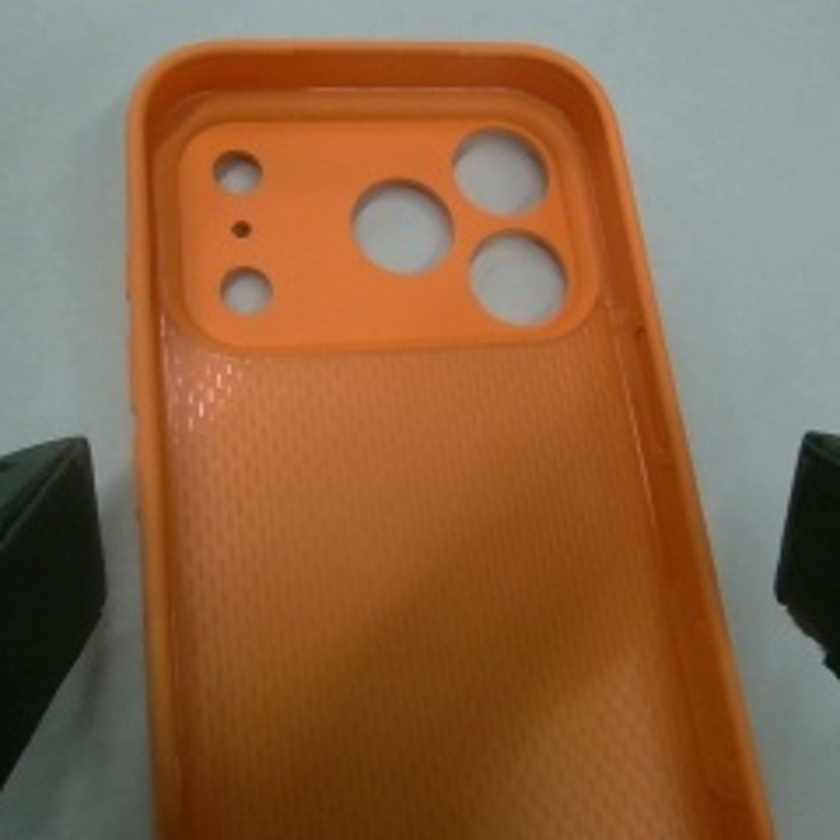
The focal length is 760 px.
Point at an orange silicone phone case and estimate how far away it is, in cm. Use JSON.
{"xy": [418, 526], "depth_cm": 11.2}
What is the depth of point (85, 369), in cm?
11.3
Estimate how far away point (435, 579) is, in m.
0.110
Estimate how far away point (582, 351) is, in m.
0.123
